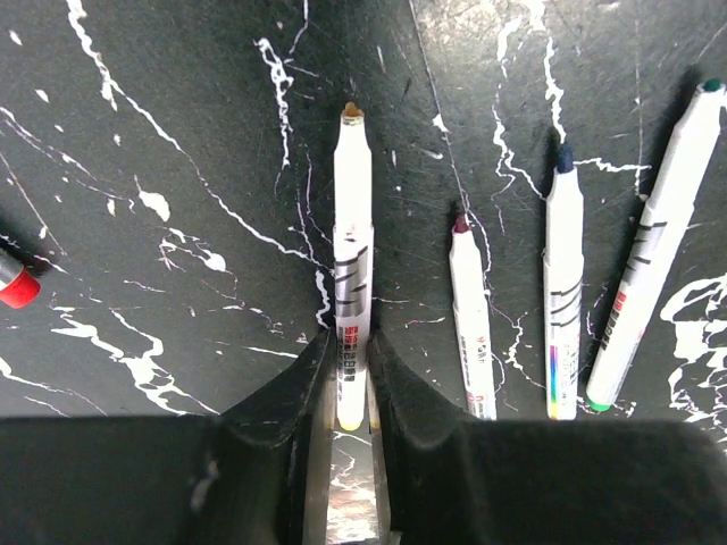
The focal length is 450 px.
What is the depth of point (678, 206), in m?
0.105
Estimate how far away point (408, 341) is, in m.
0.152
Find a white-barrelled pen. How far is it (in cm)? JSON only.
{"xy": [563, 204], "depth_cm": 10.5}
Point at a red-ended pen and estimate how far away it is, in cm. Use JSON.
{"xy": [18, 286], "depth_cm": 11.5}
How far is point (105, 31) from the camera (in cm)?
8.0
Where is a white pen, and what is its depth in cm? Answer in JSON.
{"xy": [670, 204], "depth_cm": 10.4}
